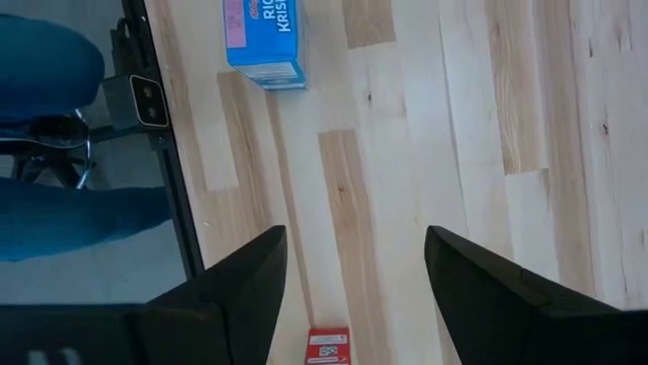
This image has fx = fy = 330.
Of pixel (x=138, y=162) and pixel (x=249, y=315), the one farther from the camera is pixel (x=138, y=162).
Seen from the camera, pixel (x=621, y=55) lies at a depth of 12.2 inches.
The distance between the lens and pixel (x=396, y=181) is 12.9 inches.
